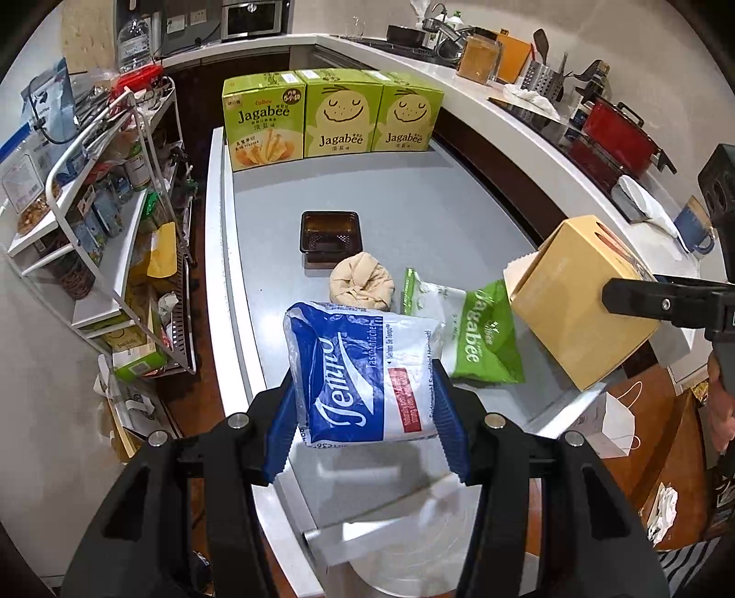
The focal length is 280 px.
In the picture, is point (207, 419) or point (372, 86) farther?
point (207, 419)

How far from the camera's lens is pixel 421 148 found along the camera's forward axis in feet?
1.343

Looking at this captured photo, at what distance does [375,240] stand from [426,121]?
0.241 m

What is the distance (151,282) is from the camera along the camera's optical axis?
658 millimetres

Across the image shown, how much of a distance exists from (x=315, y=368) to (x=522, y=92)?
0.813 meters

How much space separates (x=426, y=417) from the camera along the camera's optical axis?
10.0 cm

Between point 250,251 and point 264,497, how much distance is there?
0.703ft

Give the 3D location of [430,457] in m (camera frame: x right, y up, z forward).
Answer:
(0.048, -0.114, 0.179)

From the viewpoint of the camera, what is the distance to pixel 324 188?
1.062ft

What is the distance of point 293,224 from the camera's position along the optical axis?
0.929 ft

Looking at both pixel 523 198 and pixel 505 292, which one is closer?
pixel 505 292

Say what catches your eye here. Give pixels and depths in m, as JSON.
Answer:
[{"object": "grey table", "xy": [404, 203], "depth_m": 0.329}, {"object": "crumpled beige paper ball", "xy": [363, 281], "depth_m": 0.226}, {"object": "green Jagabee bag", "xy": [478, 331], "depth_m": 0.227}, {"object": "dark plastic tray", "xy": [330, 232], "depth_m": 0.256}]

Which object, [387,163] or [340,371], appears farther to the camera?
[387,163]

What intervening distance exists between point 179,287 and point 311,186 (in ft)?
2.442

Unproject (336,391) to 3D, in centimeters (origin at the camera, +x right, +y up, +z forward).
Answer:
(-1.0, -3.3, 9.8)

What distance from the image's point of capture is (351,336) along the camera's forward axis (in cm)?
10.8

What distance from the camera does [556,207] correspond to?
0.860ft

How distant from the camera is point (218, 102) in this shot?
0.929 meters
